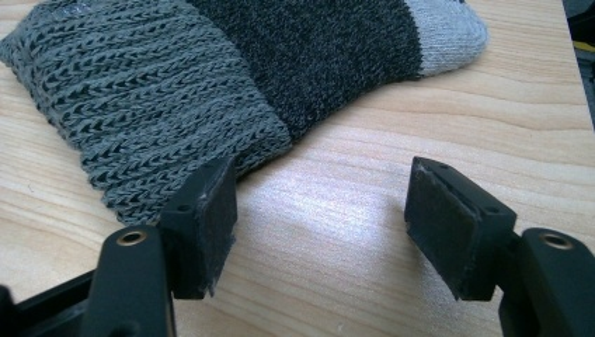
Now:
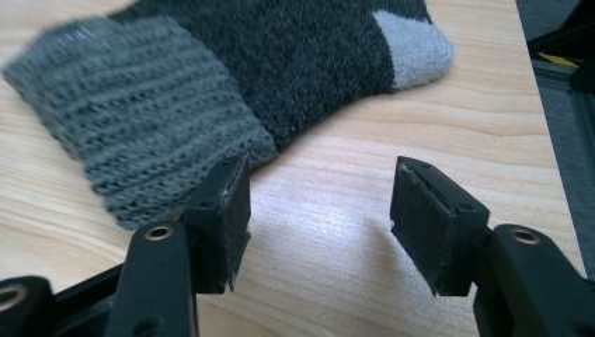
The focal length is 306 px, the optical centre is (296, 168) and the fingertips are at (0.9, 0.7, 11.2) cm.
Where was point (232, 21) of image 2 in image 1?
out of view
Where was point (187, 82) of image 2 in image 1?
[193, 63]
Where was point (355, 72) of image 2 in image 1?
[379, 56]
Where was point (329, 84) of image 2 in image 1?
[349, 69]
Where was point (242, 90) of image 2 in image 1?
[254, 74]
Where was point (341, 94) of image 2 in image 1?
[363, 81]
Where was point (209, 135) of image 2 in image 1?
[218, 124]
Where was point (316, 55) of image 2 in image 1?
[335, 36]
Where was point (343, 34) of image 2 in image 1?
[365, 12]
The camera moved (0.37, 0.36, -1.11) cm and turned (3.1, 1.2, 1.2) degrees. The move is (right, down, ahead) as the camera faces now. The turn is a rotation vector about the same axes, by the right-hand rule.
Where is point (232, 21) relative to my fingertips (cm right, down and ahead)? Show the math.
Same point in image 1: out of view, so can't triangulate
Depth ≈ 15.1 cm
Right of the camera = (x - centre x) * depth / focal length = (232 - 296) * 15.1 / 306 = -3.2 cm
Down from the camera = (y - centre y) * depth / focal length = (21 - 168) * 15.1 / 306 = -7.3 cm
Offset = (right, down, depth) - fingertips = (-3.2, -7.3, 15.1) - (0.9, 0.7, 11.2) = (-4.1, -8.0, 3.9) cm
Would the fingertips close on that exact spot? no
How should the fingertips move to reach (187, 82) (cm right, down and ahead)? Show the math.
Same point in image 1: (193, 63)
Lens distortion: small
With the camera's turn undone = (193, 63) rotated by (-3.1, -1.2, -1.2) degrees = (186, 83)
Parallax in x = 186 - 187 = -1 px, too small to triangulate
Depth ≈ 12.6 cm
Right of the camera = (x - centre x) * depth / focal length = (187 - 296) * 12.6 / 306 = -4.5 cm
Down from the camera = (y - centre y) * depth / focal length = (82 - 168) * 12.6 / 306 = -3.5 cm
Offset = (right, down, depth) - fingertips = (-4.5, -3.5, 12.6) - (0.9, 0.7, 11.2) = (-5.4, -4.2, 1.4) cm
Would the fingertips close on that exact spot? no
